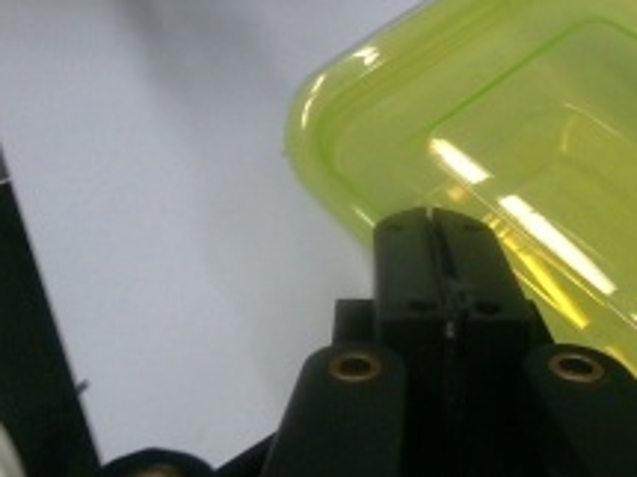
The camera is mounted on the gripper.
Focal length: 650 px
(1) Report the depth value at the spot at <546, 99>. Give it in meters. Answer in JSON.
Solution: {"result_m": 0.192}
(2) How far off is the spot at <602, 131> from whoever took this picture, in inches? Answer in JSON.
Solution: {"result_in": 7.2}
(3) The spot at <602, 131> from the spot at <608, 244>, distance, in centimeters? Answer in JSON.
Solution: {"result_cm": 3.8}
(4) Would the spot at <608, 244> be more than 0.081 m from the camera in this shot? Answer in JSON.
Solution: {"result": true}
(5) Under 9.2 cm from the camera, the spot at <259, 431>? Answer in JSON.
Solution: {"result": false}
